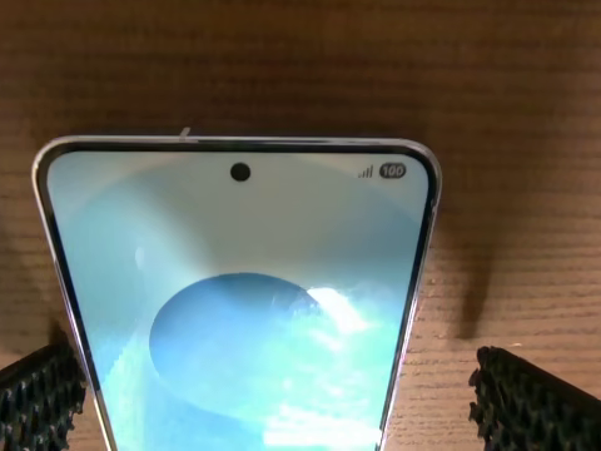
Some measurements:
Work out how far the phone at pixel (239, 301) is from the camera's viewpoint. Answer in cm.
Around 8.0cm
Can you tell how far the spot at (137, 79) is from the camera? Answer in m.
Around 0.067m
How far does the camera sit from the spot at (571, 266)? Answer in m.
Around 0.095m
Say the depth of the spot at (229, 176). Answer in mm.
Around 68mm
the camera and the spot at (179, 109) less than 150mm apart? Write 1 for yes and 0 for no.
1
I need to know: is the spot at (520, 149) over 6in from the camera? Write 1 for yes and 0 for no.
0
